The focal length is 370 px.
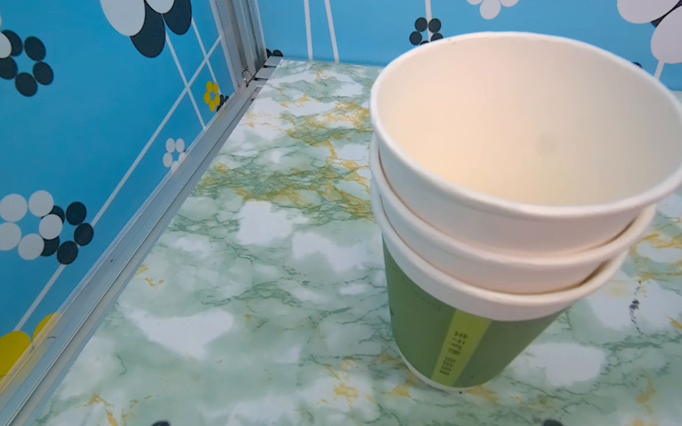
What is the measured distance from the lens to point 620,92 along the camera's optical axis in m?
0.119

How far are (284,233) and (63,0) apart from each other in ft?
0.713

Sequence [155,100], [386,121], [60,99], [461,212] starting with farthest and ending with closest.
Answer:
[155,100] > [60,99] > [386,121] > [461,212]

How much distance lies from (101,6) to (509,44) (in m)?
0.311

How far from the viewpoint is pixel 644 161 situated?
0.353 feet

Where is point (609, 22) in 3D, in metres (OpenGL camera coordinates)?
(0.275, 0.181, -0.375)

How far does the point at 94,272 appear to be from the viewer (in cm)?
31.5

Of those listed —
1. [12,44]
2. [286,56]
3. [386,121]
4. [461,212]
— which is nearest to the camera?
[461,212]

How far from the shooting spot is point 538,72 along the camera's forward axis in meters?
0.138

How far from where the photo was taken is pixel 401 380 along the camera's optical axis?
198 millimetres

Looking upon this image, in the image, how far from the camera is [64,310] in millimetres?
287

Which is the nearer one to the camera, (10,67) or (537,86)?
(537,86)

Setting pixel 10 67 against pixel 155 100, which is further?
pixel 155 100

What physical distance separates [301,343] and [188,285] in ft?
0.293

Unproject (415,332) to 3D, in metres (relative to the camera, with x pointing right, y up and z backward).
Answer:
(0.033, -0.048, -0.155)

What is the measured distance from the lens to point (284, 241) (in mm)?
267

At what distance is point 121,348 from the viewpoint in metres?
0.221

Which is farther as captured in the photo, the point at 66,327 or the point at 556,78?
the point at 66,327

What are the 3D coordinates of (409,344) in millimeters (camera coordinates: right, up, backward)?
(33, -58, -170)

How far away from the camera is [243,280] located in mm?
248

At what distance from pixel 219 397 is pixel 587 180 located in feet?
0.652

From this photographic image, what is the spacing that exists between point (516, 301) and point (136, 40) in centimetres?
36.6

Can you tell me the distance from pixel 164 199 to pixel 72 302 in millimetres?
103
